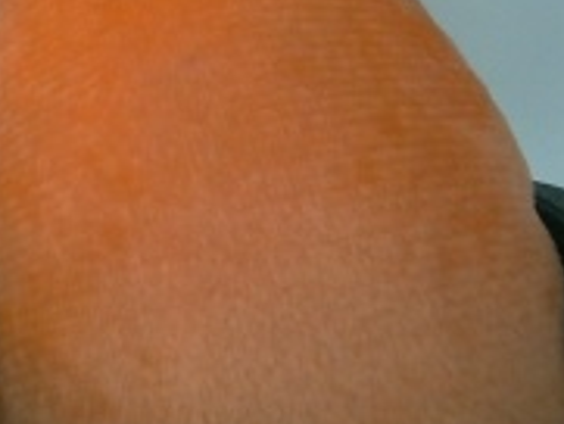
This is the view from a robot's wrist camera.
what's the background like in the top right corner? plain pale grey-blue
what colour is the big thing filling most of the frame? orange, browner toward the bottom
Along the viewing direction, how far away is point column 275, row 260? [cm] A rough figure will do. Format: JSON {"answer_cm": 6}
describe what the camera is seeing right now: A blurry orange-brown object with a rounded right edge fills nearly the whole view, so it's hard to tell what it is. A plain pale grey-blue area shows at the top right, and a bit of something dark pokes in at the right edge.
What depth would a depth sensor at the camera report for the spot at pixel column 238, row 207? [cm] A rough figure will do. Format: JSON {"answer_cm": 6}
